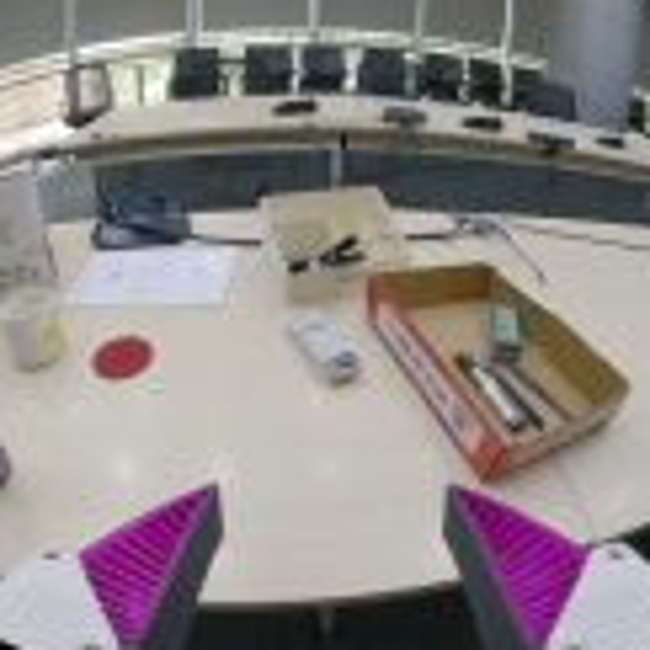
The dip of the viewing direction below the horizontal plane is 36°.
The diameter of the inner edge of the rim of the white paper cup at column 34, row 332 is 75 mm.
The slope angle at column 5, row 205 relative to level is 87°.
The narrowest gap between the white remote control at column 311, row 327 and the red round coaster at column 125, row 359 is 201 mm.
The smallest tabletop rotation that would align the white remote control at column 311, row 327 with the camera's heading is 26°.
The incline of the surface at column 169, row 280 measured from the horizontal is 1°.
